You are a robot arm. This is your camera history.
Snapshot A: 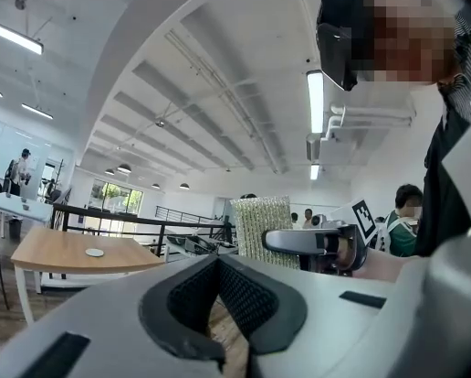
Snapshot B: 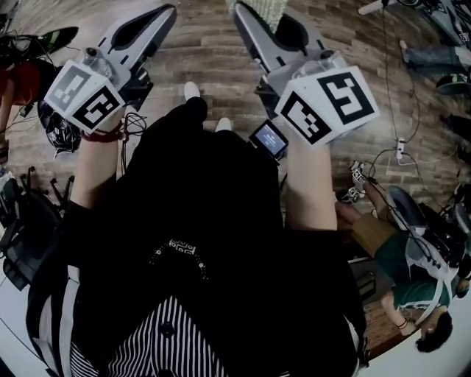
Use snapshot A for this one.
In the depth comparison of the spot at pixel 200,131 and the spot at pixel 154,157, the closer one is the spot at pixel 200,131.
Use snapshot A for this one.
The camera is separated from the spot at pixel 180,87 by 2.3 m.
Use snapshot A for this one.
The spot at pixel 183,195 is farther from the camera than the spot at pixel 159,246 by 5.7 m.
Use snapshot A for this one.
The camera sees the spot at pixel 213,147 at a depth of 5.1 m.
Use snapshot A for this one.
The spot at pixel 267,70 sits 1.8 m from the camera.
